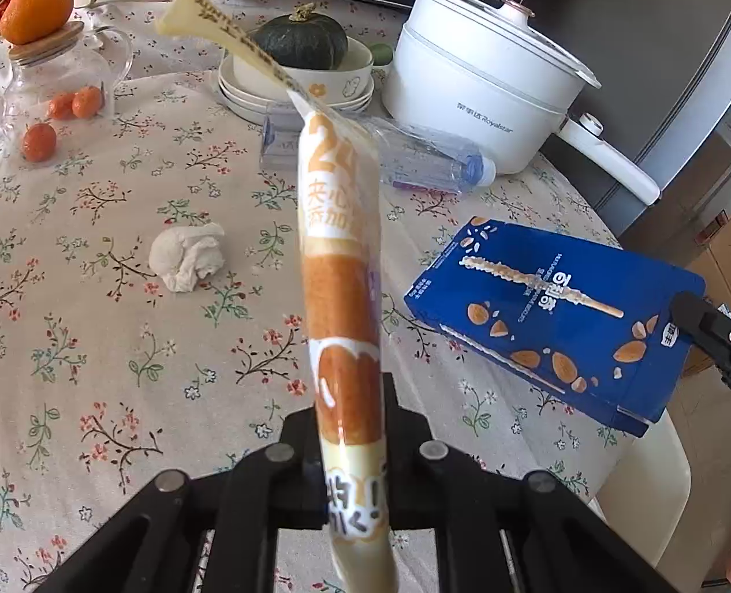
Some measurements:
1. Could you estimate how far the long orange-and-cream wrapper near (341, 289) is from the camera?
0.074 m
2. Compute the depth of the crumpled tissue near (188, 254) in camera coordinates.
0.202 m
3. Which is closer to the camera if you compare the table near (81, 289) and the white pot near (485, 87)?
the table
